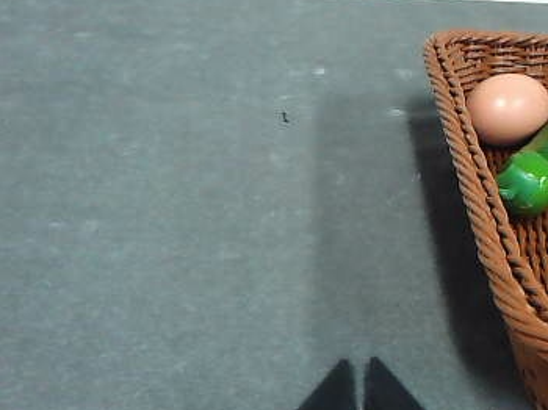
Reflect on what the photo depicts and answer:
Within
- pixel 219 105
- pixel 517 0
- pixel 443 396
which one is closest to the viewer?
pixel 443 396

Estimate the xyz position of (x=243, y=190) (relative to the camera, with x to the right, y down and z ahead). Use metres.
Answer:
(-0.017, -0.008, 0.409)

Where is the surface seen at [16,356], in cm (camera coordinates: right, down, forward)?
(-10.2, 6.1, 30.0)

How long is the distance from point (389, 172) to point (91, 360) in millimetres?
210

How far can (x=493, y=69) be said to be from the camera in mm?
455

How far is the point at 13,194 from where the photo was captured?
1.313ft

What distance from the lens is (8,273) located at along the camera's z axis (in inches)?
13.60

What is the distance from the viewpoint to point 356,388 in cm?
28.3

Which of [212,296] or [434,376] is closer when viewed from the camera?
[434,376]

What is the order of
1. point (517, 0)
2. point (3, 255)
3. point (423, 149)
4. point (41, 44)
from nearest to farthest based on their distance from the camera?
point (3, 255), point (423, 149), point (41, 44), point (517, 0)

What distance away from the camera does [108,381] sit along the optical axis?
289 mm

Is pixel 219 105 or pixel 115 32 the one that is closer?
pixel 219 105

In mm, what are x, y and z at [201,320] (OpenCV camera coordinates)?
(-32, 51, 318)

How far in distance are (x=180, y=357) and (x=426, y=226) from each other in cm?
15.4

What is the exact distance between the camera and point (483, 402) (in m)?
0.276

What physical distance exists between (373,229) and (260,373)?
11.9cm

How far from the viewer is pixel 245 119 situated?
485mm

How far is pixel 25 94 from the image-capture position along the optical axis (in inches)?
19.93

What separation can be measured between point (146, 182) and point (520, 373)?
0.772ft

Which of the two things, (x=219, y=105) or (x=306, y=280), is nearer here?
(x=306, y=280)

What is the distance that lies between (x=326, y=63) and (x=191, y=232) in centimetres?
25.4

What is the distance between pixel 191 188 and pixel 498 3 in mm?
476

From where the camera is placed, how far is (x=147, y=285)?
0.338 meters
